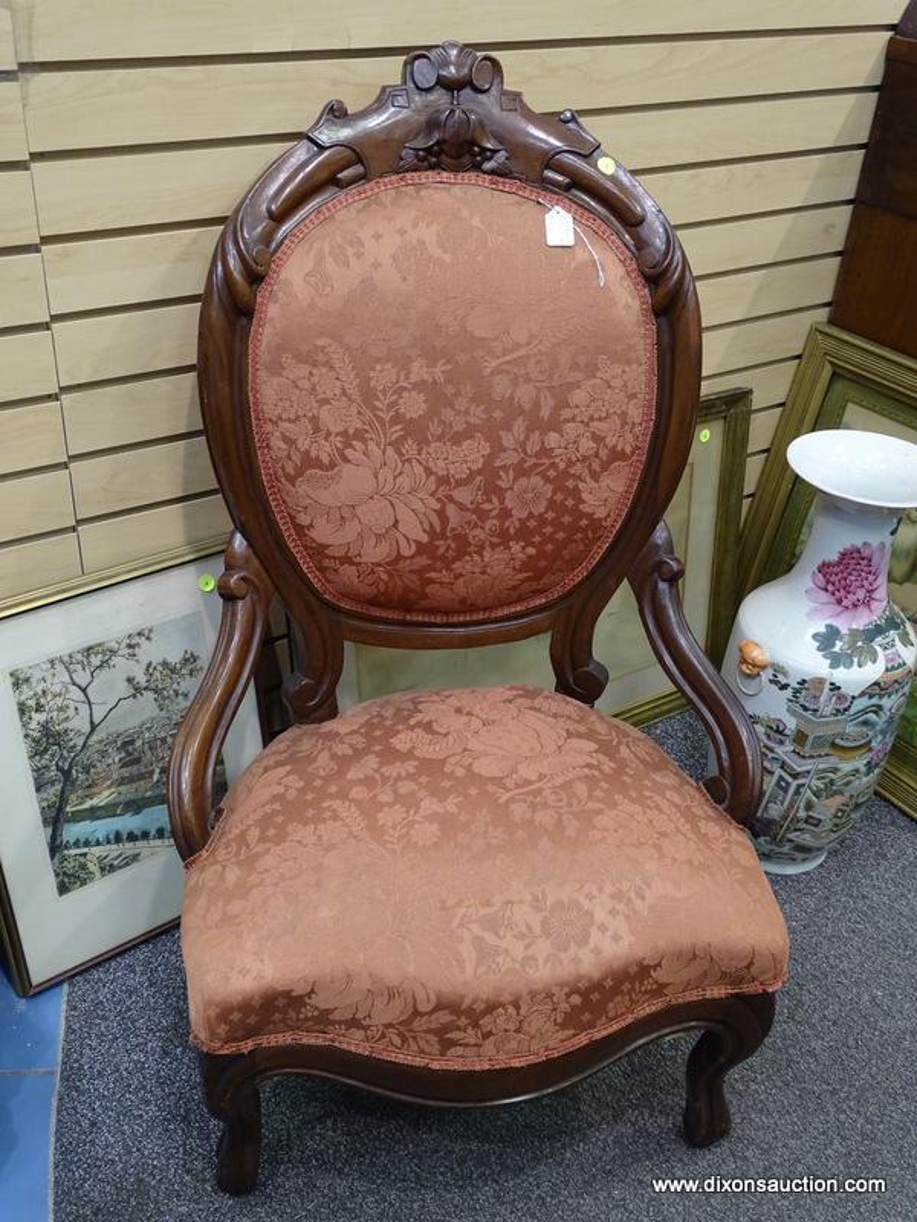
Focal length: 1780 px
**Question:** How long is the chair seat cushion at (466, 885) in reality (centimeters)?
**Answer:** 52.6 centimeters.

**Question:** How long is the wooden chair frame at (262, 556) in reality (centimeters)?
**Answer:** 100.9 centimeters.

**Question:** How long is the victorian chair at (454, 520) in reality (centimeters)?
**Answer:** 99.8 centimeters.

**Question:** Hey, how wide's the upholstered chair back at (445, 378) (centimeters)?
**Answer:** 48.4 centimeters.

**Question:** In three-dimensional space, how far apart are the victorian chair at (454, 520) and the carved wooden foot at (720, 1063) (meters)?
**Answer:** 0.609 meters.

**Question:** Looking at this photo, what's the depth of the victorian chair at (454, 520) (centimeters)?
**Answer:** 176.7 centimeters.

